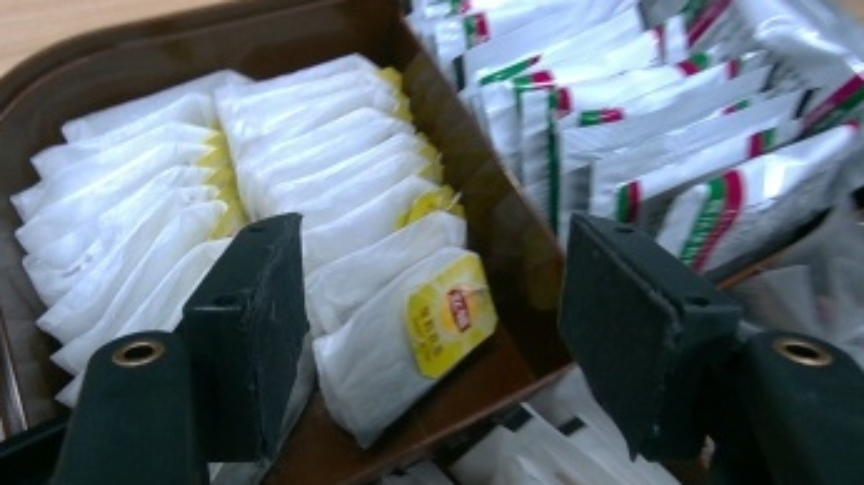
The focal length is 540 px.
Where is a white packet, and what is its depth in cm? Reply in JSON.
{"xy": [380, 368], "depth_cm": 14.4}
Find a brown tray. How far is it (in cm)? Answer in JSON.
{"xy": [265, 36], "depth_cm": 16.2}
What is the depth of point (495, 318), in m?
0.169
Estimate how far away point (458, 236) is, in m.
0.162
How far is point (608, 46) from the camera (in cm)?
17.7
